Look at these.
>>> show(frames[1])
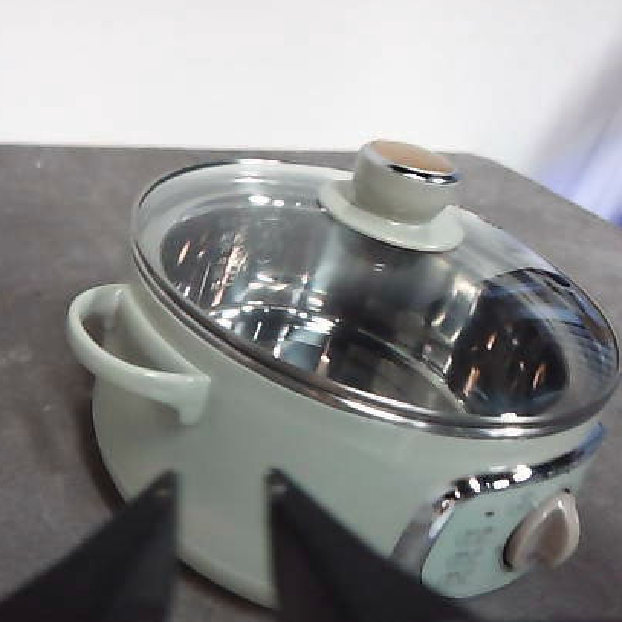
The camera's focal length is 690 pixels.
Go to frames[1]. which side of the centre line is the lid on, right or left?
right

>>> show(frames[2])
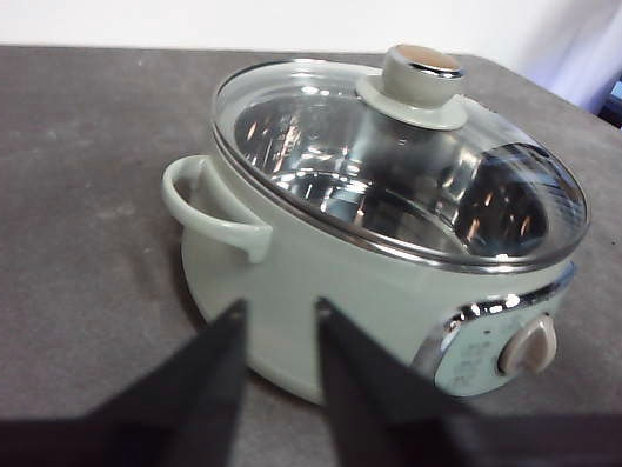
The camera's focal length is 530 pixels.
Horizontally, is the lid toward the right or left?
right

